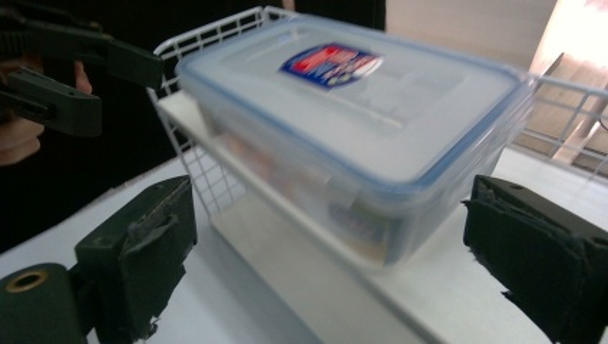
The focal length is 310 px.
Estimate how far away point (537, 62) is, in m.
1.440
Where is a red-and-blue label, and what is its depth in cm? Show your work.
Position in the image: (331, 65)
Opposite edges: (293, 74), (378, 55)
Size in the image = √((378 − 293)² + (74 − 55)²) = 87 px
Actual size ≈ 5.8 cm
Depth = focal length × actual size / size in the image = 310 × 5.8 / 87 = 20.7 cm
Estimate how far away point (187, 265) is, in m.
0.407
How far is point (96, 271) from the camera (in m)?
0.060
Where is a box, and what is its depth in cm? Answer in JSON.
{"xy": [366, 116], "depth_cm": 15.6}
